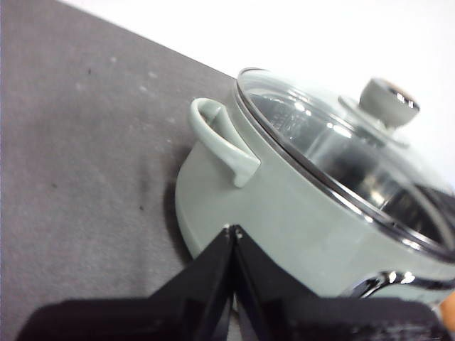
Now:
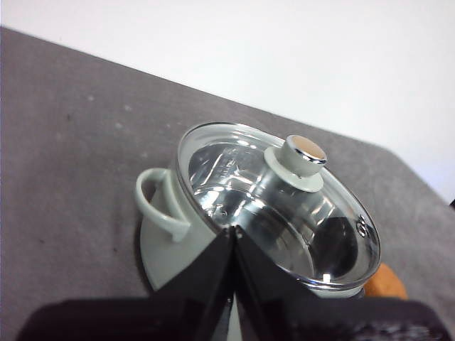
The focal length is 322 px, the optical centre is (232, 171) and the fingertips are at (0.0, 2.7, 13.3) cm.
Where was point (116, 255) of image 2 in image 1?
[143, 214]
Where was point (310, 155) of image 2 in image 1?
[403, 97]
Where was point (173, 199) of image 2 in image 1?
[234, 133]
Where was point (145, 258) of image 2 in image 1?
[183, 215]
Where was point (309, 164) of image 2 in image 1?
[401, 107]
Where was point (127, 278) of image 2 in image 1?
[156, 241]
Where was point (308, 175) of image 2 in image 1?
[397, 124]
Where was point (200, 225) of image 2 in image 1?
[275, 162]
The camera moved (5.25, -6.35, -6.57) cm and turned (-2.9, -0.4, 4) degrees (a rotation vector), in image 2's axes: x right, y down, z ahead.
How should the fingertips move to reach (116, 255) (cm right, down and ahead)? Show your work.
In image 1: (143, 214)
Lens distortion: small
With the camera's turn undone = (143, 214) rotated by (2.9, 0.4, -4) degrees = (149, 203)
Parallax in y = 203 − 255 = -52 px
Pixels from centre = 203 − 171 = 32 px
Depth = (focal length × move down − pixels from centre × move ahead) / parallax = (322 × (-6.35) − 32 × (-6.57)) / (-52) = (-2044.7 − (-210.24)) / (-52) = -1834.46 / (-52) = 35.3 cm
Right of the camera = (x − centre x) × depth / focal length = (116 − 232) × 35.3 / 322 = -12.7 cm
Down from the camera = (y − centre y) × depth / focal length = (255 − 171) × 35.3 / 322 = 9.2 cm
Offset = (right, down, depth) − fingertips = (-12.7, 9.2, 35.3) − (0.0, 2.7, 13.3) = (-12.7, 6.5, 22.0) cm
Would the fingertips close on that exact spot? no
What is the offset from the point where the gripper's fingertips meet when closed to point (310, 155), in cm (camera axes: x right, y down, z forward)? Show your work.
In image 1: (403, 97)
Lens distortion: small
With the camera's turn undone = (403, 97) rotated by (2.9, 0.4, -4) degrees = (402, 67)
Parallax in x = 402 − 310 = 92 px
Pixels from centre = 402 − 232 = 170 px
Depth = (focal length × move right − pixels from centre × move ahead) / parallax = (322 × 5.25 − 170 × (-6.57)) / 92 = (1690.5 − (-1116.9)) / 92 = 2807.4 / 92 = 30.5 cm
Right of the camera = (x − centre x) × depth / focal length = (310 − 232) × 30.5 / 322 = 7.4 cm
Down from the camera = (y − centre y) × depth / focal length = (155 − 171) × 30.5 / 322 = -1.5 cm
Offset = (right, down, depth) − fingertips = (7.4, -1.5, 30.5) − (0.0, 2.7, 13.3) = (7.4, -4.2, 17.2) cm
Would the fingertips close on that exact spot? no
